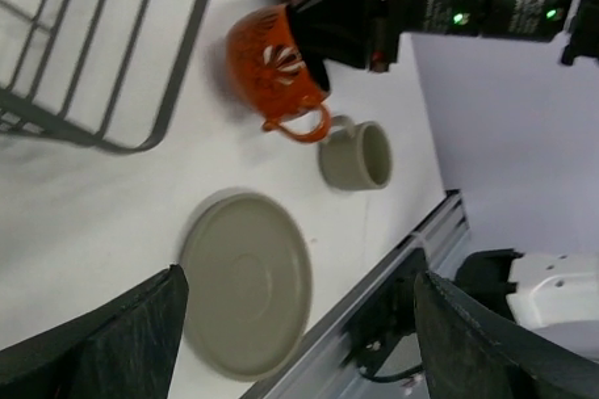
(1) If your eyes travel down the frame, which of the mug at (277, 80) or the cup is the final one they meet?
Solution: the cup
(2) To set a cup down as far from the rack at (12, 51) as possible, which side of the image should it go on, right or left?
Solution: right
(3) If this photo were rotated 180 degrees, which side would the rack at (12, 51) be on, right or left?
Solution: right
